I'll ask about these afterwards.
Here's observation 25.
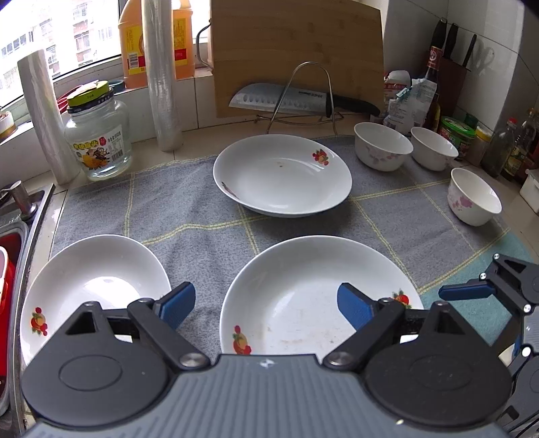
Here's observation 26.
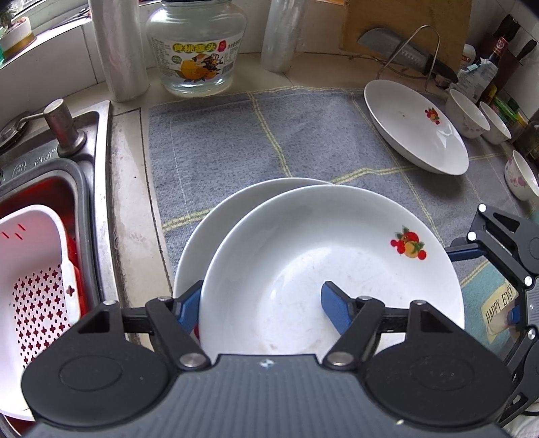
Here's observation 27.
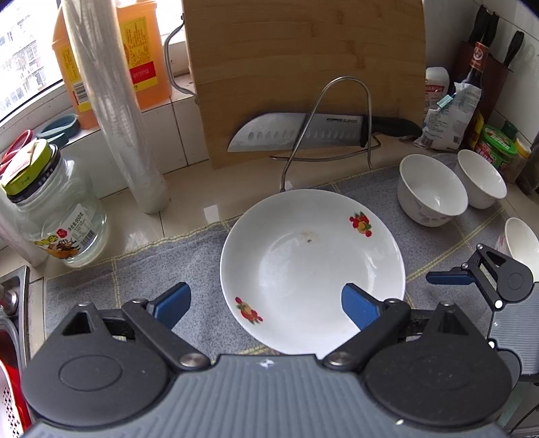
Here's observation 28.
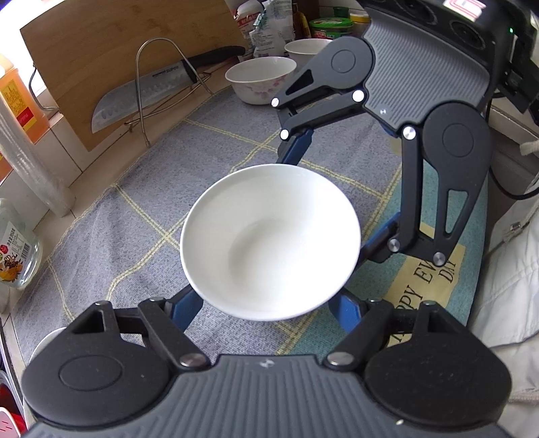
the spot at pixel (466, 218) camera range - 3.8 inches
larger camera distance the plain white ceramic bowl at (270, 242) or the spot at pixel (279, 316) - the plain white ceramic bowl at (270, 242)
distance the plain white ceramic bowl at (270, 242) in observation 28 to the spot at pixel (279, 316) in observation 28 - 2.7 inches
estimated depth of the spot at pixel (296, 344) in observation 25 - 7.8 inches
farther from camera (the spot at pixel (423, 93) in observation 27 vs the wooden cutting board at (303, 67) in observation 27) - the spot at pixel (423, 93) in observation 27
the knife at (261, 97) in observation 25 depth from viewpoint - 14.8 inches
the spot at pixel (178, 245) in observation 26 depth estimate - 7.4 inches
